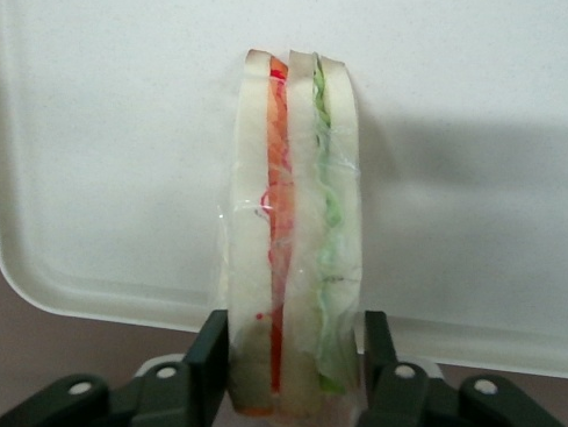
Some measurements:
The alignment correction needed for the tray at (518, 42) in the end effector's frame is 0.09 metres to the right and 0.11 metres up.
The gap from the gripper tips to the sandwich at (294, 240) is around 0.04 metres.
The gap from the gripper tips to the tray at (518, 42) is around 0.15 metres.
